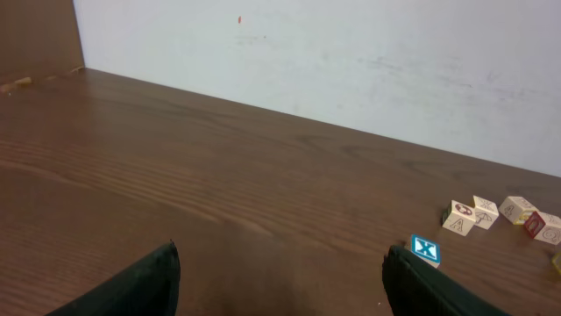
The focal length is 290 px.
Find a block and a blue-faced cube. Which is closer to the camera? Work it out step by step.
Block: pixel (458, 216), depth: about 36.8 cm
Blue-faced cube: pixel (425, 248), depth: about 30.1 cm
Depths: 30.1 < 36.8
Closer to the camera: blue-faced cube
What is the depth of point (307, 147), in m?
0.508
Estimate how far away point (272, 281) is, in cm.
27.4
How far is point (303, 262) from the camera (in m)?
0.299
